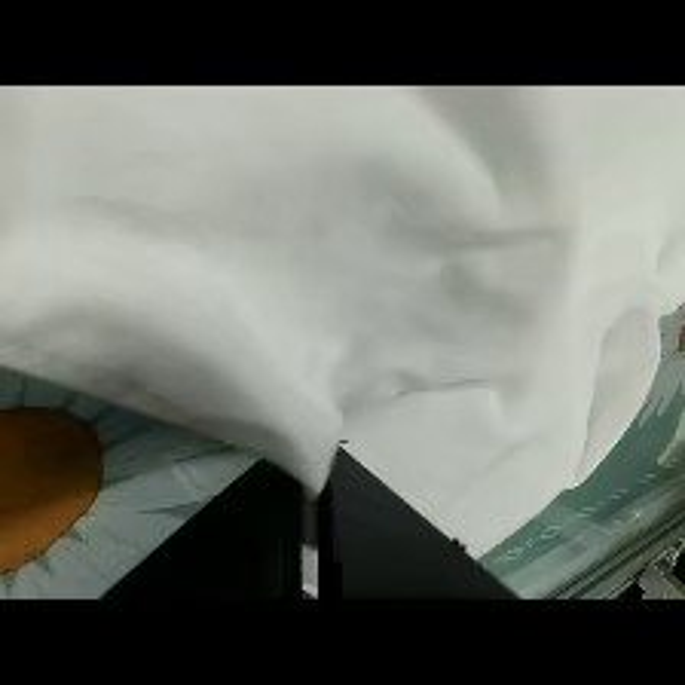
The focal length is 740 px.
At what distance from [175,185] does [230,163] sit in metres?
0.01

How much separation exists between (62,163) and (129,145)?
1.0cm

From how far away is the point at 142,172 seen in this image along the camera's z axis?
0.358ft

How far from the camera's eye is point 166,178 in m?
0.11

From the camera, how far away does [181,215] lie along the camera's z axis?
11.7 centimetres

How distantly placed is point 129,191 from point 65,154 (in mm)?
12

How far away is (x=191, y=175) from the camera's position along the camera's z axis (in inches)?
4.51

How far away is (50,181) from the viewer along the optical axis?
0.330 feet

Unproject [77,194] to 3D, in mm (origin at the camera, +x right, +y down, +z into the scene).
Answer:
(-34, -23, 104)

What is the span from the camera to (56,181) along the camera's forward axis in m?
0.10

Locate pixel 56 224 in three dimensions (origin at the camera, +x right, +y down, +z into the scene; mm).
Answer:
(-37, -18, 104)

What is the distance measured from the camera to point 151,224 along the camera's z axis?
0.375ft

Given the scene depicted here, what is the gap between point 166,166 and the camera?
0.364ft

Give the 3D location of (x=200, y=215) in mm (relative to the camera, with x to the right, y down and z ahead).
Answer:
(-19, -23, 120)

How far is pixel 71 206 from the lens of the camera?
104mm
